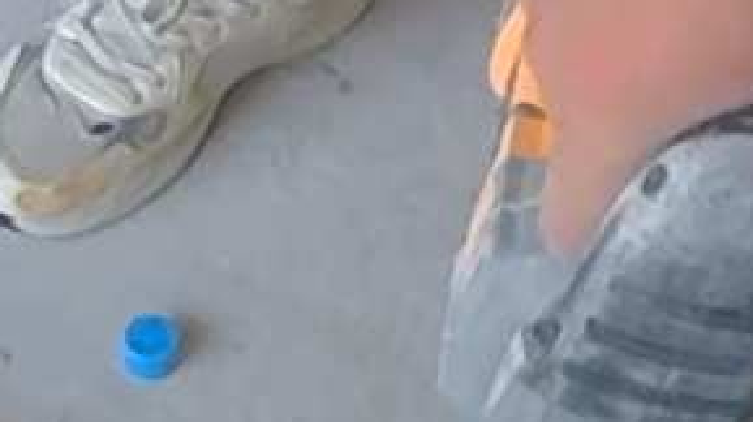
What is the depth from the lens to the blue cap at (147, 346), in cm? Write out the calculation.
Opposite edges: (151, 312), (151, 381)
Real size parallel to the image plane ≈ 3.5 cm
Apparent size = 381 − 312 = 69 px
Focal length ≈ 1540 px
Depth = focal length × real size / apparent size = 1540 × 3.5 / 69 = 78.1 cm
